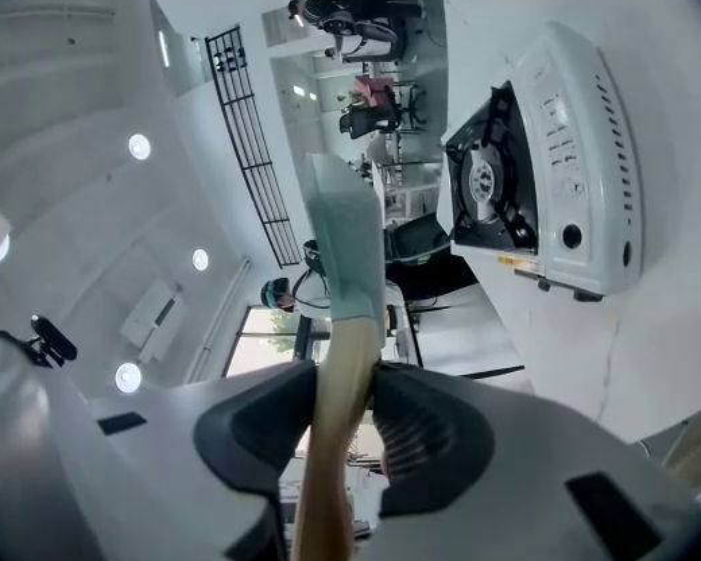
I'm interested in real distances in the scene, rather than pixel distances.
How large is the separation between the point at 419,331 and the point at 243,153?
572.4 centimetres

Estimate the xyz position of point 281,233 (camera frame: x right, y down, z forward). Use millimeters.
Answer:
(-2077, -1373, 5753)

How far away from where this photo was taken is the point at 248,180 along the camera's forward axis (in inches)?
178.33

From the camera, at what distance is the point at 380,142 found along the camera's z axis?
265.7 cm

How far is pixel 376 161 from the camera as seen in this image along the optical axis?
112.18 inches

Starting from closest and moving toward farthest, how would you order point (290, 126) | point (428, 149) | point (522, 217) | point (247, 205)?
point (522, 217) < point (428, 149) < point (290, 126) < point (247, 205)

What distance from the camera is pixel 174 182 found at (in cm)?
383.5

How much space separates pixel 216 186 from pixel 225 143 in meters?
1.283

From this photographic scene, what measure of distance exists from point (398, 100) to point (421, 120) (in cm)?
54.4

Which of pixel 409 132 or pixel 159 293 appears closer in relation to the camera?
pixel 409 132

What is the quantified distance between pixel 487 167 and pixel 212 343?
5.993 m

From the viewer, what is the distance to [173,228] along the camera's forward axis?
4.137 m

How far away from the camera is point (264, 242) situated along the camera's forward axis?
5994 mm

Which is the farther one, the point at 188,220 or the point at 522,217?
the point at 188,220

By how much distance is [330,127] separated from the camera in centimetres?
590.2

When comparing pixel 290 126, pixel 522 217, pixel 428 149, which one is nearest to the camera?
pixel 522 217

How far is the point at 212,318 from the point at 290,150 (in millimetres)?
4801

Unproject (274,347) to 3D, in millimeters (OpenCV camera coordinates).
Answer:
(-1993, 1792, 5099)

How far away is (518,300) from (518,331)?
6.1 cm

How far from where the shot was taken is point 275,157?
4.086m

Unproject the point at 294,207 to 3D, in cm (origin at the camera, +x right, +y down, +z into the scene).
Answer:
(-149.4, -195.0, 506.9)

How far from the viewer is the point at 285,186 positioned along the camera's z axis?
182.93 inches

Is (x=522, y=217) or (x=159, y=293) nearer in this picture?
(x=522, y=217)
